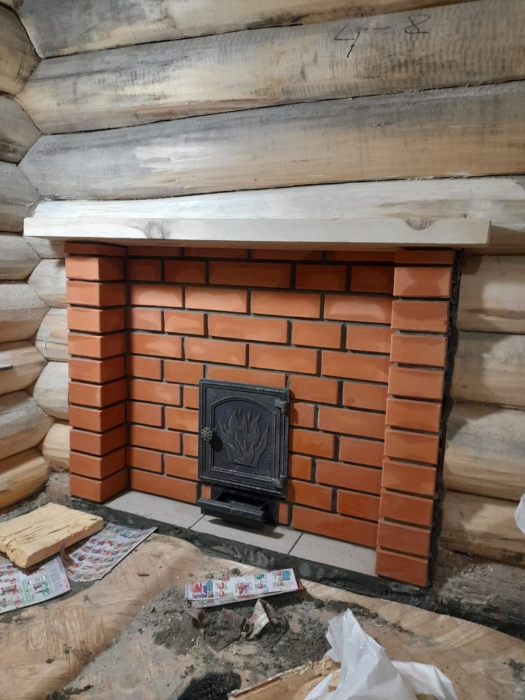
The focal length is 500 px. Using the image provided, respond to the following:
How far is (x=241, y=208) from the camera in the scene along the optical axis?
1.93 m

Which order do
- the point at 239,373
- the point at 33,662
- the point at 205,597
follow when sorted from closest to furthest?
the point at 33,662, the point at 205,597, the point at 239,373

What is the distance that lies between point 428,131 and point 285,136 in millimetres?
494

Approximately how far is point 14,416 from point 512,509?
7.07ft

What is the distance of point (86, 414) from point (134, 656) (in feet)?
3.52

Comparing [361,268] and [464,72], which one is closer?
[464,72]

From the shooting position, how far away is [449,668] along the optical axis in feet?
5.19

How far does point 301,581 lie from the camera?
6.37 feet

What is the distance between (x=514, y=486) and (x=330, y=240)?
40.9 inches

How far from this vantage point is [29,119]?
229 centimetres

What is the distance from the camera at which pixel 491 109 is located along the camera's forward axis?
1.56 metres

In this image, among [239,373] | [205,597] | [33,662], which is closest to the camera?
[33,662]

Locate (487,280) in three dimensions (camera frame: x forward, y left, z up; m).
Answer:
(1.68, -0.75, 0.23)

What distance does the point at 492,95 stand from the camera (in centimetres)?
156

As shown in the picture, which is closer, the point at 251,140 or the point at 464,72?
the point at 464,72

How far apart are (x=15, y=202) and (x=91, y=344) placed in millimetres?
738

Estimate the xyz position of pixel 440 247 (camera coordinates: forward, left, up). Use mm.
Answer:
(1624, -573, 330)

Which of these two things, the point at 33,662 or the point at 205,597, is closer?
the point at 33,662

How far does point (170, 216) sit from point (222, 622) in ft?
5.01

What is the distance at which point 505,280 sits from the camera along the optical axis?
65.2 inches

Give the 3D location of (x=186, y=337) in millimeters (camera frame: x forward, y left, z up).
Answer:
(2270, 341, 58)

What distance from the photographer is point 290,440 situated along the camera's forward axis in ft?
6.93

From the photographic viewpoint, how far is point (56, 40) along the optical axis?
7.01 ft
